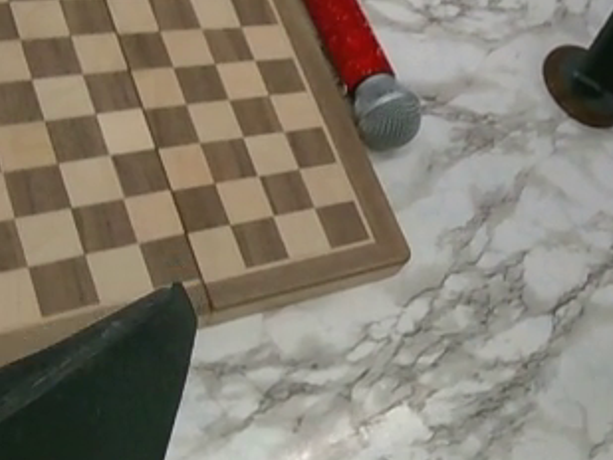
Input: Looking at this photo, would you say the point at (90, 42) is nearer to the camera than the point at (86, 355)? Reply YES or NO.
Output: NO
Input: Pick the farther one: the point at (118, 86) or the point at (477, 137).
Output: The point at (477, 137).
Input: Tell me how far into the scene the point at (268, 135) sits, measured from the camera.
Output: Looks like 54.5 cm.
Input: Work out how far the point at (90, 42) is from the point at (86, 355).
Output: That's roughly 45.6 cm.
Input: Q: distance between the point at (118, 86) and the point at (197, 288)?
Output: About 14.8 cm.
Input: Quick check: how far is the point at (526, 304) from the point at (268, 135)?
Output: About 22.9 cm, straight-line.
